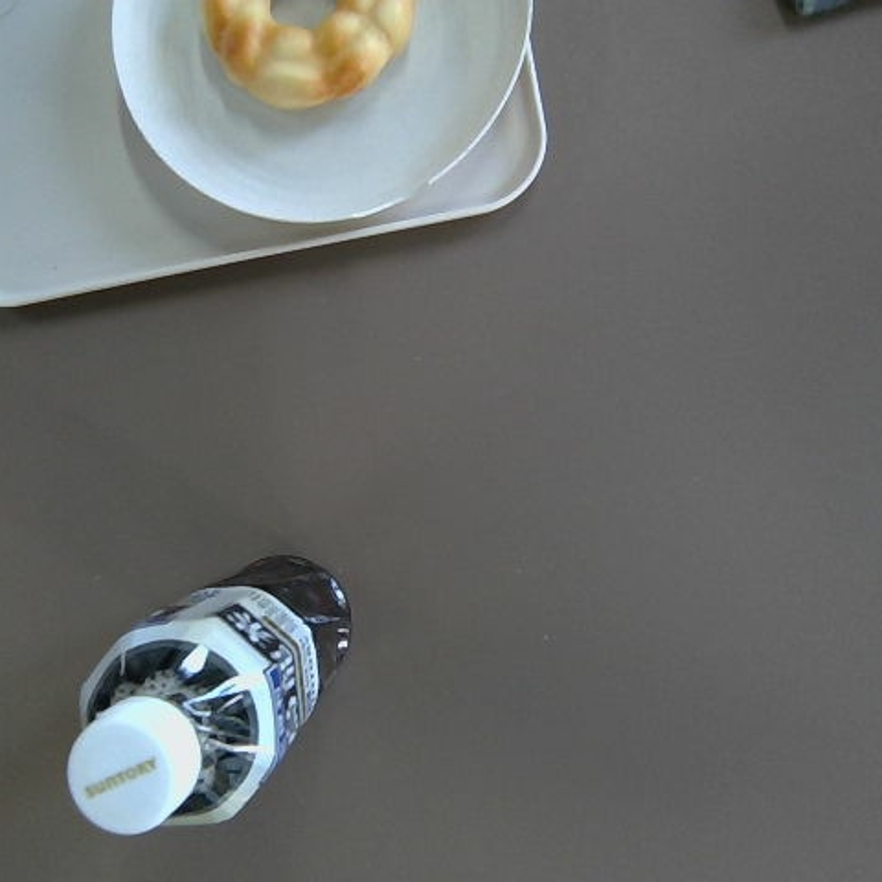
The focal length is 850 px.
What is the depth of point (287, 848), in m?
0.41
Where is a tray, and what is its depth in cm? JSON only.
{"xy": [56, 201], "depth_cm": 44.2}
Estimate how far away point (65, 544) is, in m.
0.43
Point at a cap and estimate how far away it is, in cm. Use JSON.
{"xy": [135, 763], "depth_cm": 21.2}
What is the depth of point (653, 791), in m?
0.39
